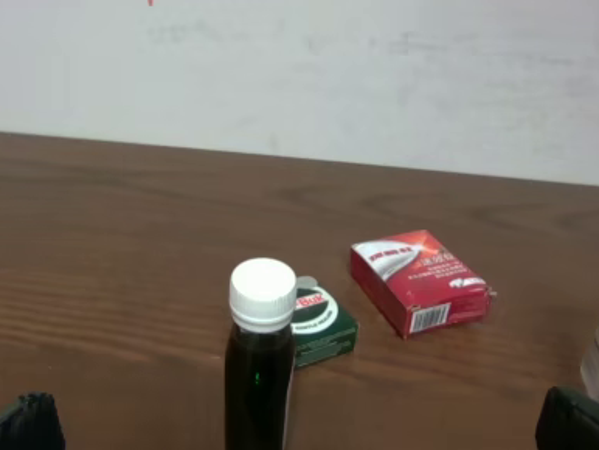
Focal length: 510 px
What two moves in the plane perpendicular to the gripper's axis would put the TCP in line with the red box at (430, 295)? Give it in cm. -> right 10.0 / down 11.8
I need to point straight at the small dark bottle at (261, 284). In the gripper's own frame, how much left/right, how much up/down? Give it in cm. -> left 1.0 / down 4.1
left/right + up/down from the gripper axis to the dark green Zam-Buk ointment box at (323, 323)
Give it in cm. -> right 2.4 / down 12.1
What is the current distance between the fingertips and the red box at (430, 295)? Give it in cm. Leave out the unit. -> 27.3
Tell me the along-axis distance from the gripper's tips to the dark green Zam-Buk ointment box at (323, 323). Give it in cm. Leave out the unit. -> 19.6
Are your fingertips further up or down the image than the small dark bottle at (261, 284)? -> down
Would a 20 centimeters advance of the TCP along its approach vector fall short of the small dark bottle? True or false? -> false
